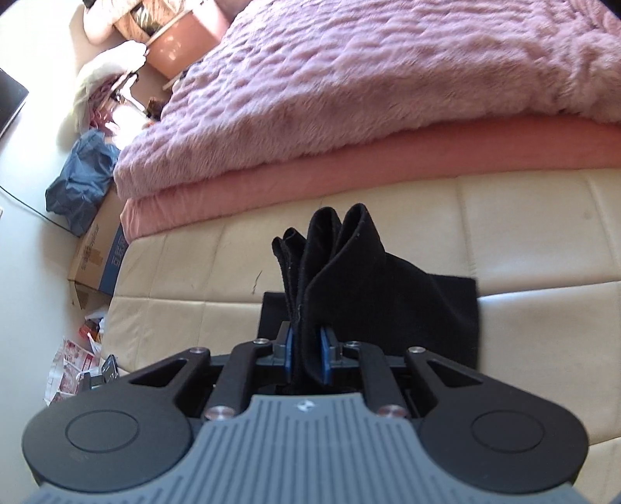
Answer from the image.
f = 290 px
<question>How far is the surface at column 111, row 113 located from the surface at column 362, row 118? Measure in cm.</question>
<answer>174.1 centimetres</answer>
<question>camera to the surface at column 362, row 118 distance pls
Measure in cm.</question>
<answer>37.1 centimetres</answer>
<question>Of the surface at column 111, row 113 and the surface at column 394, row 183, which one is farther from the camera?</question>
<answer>the surface at column 111, row 113</answer>
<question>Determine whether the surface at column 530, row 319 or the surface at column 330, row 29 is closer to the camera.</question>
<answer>the surface at column 530, row 319</answer>
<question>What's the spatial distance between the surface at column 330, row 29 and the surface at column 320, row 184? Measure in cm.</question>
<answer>45.1 centimetres</answer>
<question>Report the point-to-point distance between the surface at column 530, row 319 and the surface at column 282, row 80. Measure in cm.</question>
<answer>52.4 centimetres</answer>
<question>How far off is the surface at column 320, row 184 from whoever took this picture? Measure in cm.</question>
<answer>44.5 centimetres</answer>
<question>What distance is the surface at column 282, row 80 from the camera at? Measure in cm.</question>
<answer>44.5 centimetres</answer>
